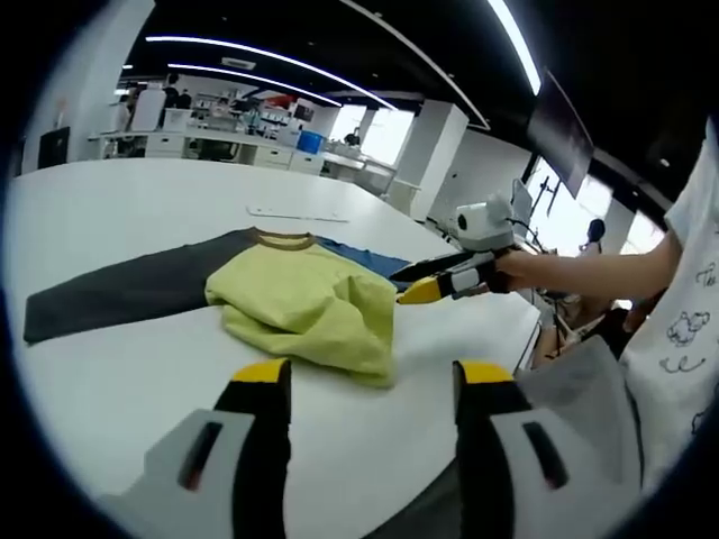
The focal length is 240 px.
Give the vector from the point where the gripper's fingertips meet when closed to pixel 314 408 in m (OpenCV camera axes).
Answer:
(-0.049, 0.084, 0.061)

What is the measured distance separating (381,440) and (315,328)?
0.131 metres

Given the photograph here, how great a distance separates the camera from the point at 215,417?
5.4 cm

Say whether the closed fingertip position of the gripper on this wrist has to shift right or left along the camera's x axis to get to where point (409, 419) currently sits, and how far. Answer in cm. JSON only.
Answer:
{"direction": "right", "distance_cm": 4.4}

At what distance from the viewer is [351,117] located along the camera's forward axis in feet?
18.044

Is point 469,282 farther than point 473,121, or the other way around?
point 473,121

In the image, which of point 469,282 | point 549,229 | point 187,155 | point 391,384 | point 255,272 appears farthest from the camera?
point 549,229

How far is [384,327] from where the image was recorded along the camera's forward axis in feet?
0.880

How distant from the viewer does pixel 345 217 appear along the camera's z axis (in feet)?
2.362

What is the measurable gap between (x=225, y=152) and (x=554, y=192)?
12.212ft

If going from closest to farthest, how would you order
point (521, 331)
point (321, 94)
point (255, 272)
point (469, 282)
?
point (469, 282)
point (255, 272)
point (521, 331)
point (321, 94)

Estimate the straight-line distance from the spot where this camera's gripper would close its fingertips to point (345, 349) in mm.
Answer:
94

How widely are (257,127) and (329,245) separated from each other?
20.122 ft

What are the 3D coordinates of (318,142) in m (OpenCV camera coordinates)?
(-0.610, -1.434, 2.503)

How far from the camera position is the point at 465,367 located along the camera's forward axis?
0.096 m

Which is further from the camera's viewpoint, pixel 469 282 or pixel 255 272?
pixel 255 272

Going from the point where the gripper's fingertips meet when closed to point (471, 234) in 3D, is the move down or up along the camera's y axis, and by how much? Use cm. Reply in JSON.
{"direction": "up", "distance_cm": 8.9}

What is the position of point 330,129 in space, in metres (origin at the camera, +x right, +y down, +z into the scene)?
(-1.119, -3.811, 5.945)

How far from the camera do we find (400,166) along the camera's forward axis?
4.510 meters

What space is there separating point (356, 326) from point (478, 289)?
21.0 cm

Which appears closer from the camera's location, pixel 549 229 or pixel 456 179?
pixel 549 229

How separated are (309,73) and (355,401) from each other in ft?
22.304

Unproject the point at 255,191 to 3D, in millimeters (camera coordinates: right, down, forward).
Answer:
(-349, -219, 640)

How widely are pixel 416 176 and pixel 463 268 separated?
4383 millimetres

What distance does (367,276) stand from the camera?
0.430 meters

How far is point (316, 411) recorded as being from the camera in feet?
0.601

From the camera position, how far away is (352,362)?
0.697 ft
